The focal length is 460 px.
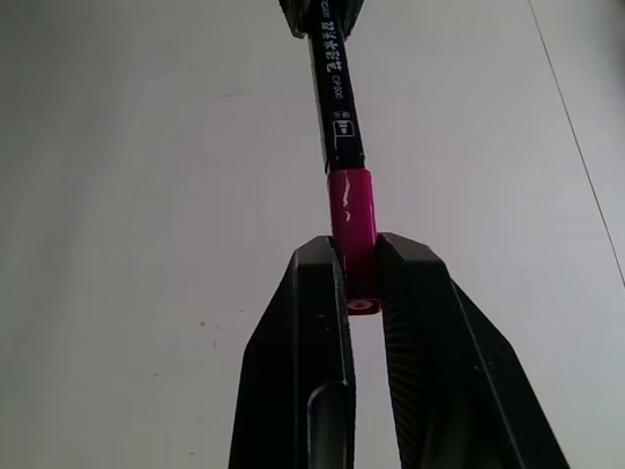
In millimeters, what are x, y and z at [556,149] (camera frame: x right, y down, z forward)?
(162, -57, 310)

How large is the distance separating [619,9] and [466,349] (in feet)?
1.649

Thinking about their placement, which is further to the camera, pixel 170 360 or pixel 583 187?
pixel 583 187

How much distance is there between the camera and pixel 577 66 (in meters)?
0.364

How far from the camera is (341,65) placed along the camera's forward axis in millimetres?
114

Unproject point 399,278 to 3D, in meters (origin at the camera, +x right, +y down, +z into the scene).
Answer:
(0.014, 0.007, 0.078)

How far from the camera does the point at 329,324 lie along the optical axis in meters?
0.066

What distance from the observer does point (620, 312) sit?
0.261 meters

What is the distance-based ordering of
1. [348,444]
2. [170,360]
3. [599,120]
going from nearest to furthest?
[348,444] < [170,360] < [599,120]

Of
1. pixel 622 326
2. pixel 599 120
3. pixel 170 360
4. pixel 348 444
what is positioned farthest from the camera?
pixel 599 120

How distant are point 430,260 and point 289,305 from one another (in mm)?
26

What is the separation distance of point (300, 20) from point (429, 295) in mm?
89

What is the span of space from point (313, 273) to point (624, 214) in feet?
0.983

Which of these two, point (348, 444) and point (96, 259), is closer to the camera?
point (348, 444)

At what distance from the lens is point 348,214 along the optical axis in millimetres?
100

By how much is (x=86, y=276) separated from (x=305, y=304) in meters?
0.163

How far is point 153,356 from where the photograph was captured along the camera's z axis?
0.192 metres

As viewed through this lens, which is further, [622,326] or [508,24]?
[508,24]

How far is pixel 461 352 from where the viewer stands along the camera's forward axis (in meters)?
0.064

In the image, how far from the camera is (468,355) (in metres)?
0.064

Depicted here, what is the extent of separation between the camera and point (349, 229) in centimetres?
9.9

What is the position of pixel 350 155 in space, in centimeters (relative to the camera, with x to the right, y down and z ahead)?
(0.9, -1.8, 10.4)

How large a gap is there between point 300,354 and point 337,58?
3.17 inches
